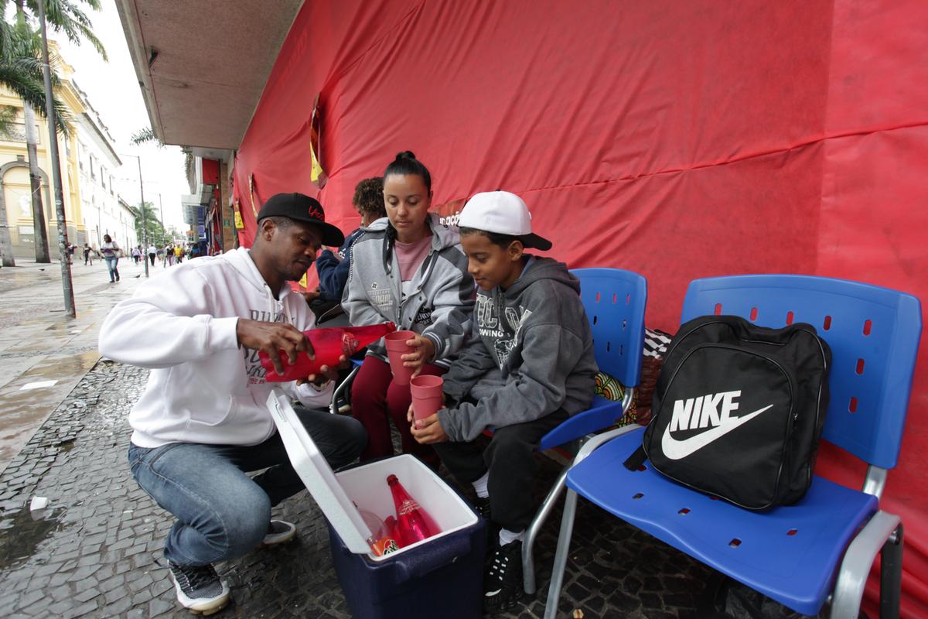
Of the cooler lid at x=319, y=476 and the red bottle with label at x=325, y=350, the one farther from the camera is the red bottle with label.
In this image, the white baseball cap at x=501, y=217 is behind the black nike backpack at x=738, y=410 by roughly 0.31m.
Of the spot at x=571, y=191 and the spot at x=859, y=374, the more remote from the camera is the spot at x=571, y=191.
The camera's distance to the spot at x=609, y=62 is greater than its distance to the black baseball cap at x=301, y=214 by 0.41m.
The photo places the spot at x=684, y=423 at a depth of 1.17m.
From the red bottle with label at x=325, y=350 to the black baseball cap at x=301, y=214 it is 0.39m.
